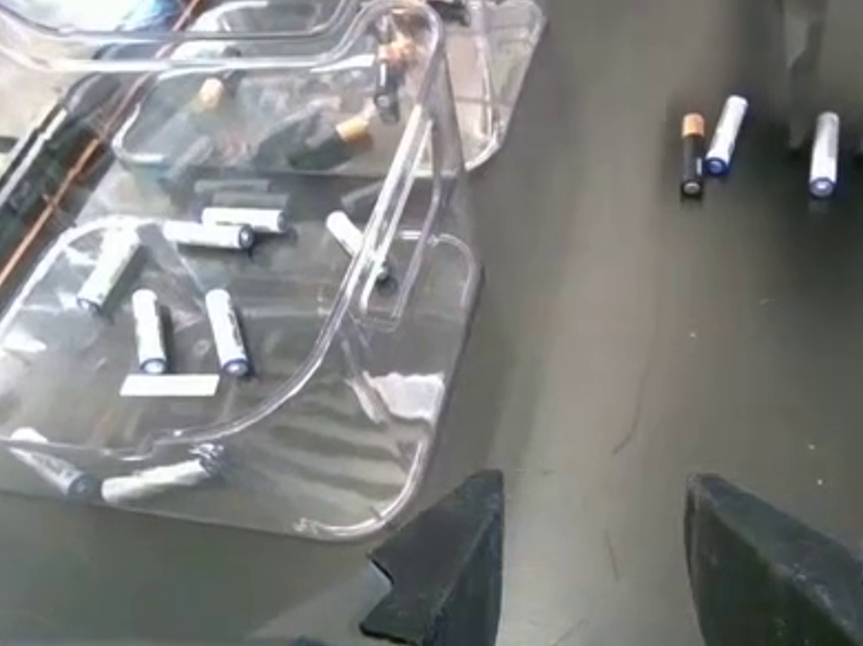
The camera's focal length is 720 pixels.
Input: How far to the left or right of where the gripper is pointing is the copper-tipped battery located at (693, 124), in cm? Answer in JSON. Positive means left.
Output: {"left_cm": -6.3}
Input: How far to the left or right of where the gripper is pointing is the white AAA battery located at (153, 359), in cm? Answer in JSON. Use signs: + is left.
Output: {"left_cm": 17.2}
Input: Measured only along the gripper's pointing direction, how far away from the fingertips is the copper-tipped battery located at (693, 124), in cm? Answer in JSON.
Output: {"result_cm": 25.0}
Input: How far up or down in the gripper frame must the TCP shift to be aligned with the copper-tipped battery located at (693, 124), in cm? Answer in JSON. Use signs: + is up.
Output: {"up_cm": 5.6}
